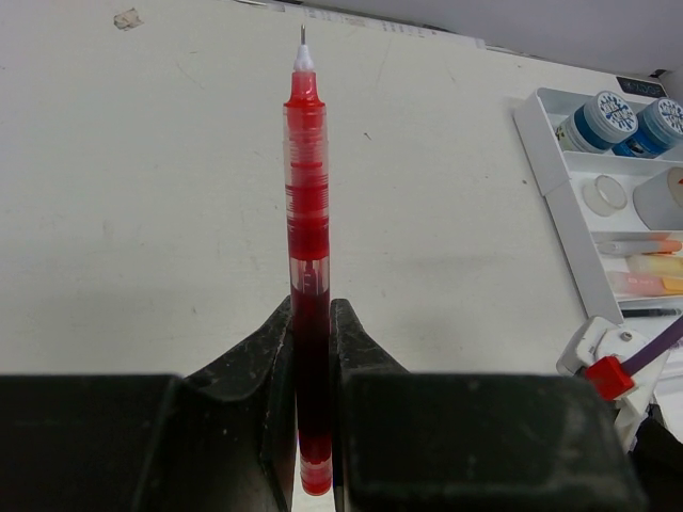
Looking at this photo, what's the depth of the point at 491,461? 0.030 metres.
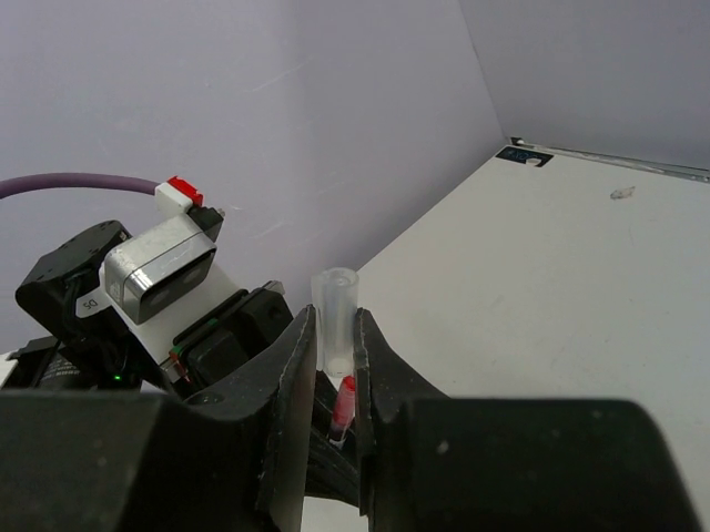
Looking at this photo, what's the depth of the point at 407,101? 0.737 metres.
